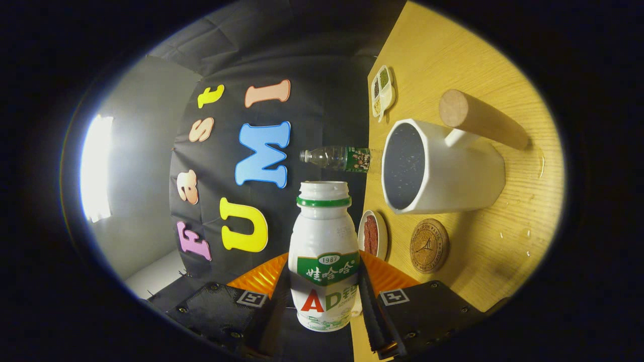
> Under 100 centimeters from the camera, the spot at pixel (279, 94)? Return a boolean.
true
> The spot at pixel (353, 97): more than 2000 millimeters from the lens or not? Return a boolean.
false
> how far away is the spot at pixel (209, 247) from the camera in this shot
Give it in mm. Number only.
814
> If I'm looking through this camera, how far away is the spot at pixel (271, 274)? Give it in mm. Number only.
94
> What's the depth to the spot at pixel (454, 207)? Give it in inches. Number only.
3.5
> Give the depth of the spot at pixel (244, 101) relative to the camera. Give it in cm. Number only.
76.5
